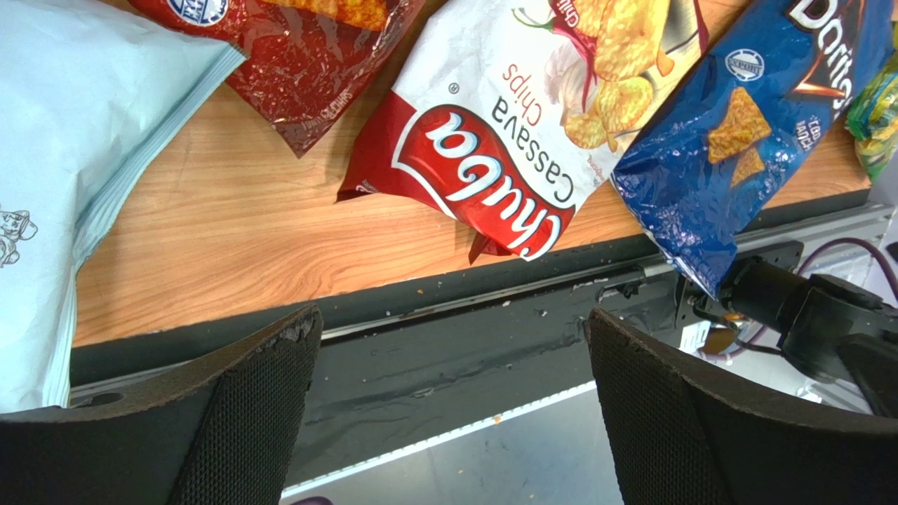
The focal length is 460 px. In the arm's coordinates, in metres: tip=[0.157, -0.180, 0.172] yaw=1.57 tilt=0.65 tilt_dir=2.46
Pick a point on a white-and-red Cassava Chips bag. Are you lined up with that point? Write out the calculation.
White-and-red Cassava Chips bag: pixel (537, 79)
Spot straight below the gripper: (341, 196)
Offset right in the picture ≈ 0.103 m
Offset up in the picture ≈ 0.071 m
Picture right, in the arm's axes = (cos(yaw), sin(yaw)) = (cos(1.57), sin(1.57)) = (0.001, 1.000)
Picture up, in the arm's axes = (-sin(yaw), cos(yaw)) = (-1.000, 0.001)
Move = offset right * picture right + offset up * picture up = 0.103 * (0.001, 1.000) + 0.071 * (-1.000, 0.001) = (-0.071, 0.103) m
Goal = tip + move = (0.157, -0.180) + (-0.071, 0.103) = (0.086, -0.077) m
Distance to move = sqrt((-0.071)^2 + 0.103^2) = 0.125 m
Lined up (within 0.02 m)? 0.125 >= 0.02, so no
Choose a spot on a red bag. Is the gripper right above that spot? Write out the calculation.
Red bag: pixel (310, 67)
Spot straight below the gripper: (341, 196)
Offset right in the picture ≈ -0.018 m
Offset up in the picture ≈ 0.076 m
Picture right, in the arm's axes = (cos(yaw), sin(yaw)) = (cos(1.57), sin(1.57)) = (0.001, 1.000)
Picture up, in the arm's axes = (-sin(yaw), cos(yaw)) = (-1.000, 0.001)
Move = offset right * picture right + offset up * picture up = -0.018 * (0.001, 1.000) + 0.076 * (-1.000, 0.001) = (-0.076, -0.018) m
Goal = tip + move = (0.157, -0.180) + (-0.076, -0.018) = (0.081, -0.198) m
Distance to move = sqrt((-0.076)^2 + (-0.018)^2) = 0.078 m
Lined up (within 0.02 m)? 0.078 >= 0.02, so no
